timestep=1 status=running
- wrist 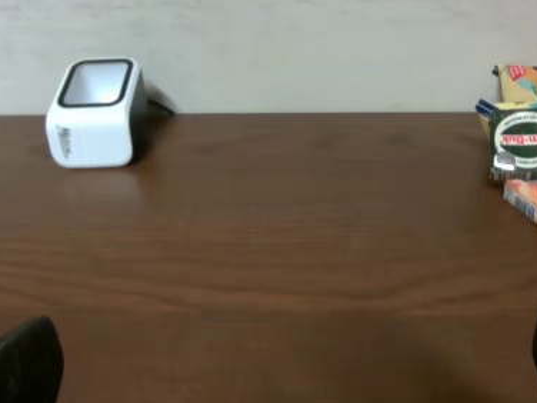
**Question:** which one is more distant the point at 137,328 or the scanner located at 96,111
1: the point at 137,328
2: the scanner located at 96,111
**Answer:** 2

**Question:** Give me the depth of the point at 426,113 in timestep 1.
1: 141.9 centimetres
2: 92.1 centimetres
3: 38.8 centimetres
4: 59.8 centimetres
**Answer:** 4

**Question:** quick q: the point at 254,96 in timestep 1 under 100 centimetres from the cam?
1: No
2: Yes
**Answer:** 2

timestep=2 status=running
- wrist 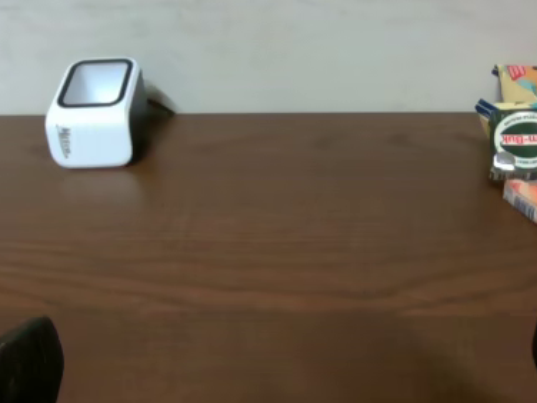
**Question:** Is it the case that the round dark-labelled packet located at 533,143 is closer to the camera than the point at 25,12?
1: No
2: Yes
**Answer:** 2

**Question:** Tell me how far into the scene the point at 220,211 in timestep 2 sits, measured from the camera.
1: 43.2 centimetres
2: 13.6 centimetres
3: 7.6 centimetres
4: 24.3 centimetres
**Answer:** 1

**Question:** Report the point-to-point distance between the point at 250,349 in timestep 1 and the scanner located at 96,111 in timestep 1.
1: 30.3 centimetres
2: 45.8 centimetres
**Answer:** 1

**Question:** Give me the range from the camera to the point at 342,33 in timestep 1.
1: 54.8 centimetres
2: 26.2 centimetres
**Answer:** 1

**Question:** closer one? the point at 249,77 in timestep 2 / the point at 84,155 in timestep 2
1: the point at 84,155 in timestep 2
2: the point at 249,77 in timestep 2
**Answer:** 1

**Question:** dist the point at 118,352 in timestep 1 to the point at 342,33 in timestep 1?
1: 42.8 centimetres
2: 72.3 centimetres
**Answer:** 1

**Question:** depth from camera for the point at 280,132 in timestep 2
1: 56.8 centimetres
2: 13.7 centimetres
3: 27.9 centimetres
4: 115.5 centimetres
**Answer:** 1

